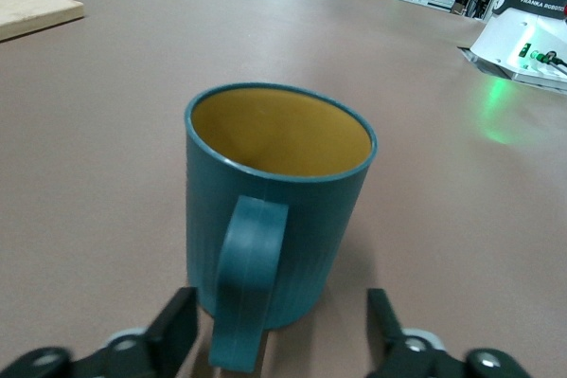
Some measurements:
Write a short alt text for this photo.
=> A robot gripper in front of a teal mug with a yellow inside.
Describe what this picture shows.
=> A teal mug with a yellow interior stands on a smooth brownish surface in front of two black gripper fingers, with a white device casting a green glow in the upper right.
Current distance from fingertips to the handle seen at (246,281)? Tell me briefly.
=> About 2 inches.
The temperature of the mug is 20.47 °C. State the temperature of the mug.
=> 20.47 °C
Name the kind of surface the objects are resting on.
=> A smooth, brownish tabletop
